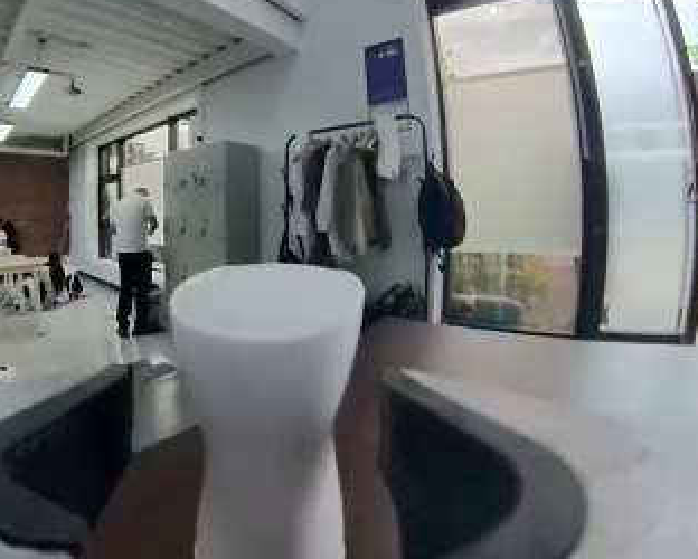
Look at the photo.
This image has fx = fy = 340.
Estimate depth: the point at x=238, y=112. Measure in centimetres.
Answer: 272.8 centimetres
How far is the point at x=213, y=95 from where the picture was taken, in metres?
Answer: 2.827 metres
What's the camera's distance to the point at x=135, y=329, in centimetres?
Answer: 303.2 centimetres
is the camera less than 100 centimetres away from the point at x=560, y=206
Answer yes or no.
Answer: no
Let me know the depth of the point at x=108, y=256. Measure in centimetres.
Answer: 466.4 centimetres
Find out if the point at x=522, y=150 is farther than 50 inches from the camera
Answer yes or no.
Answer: yes
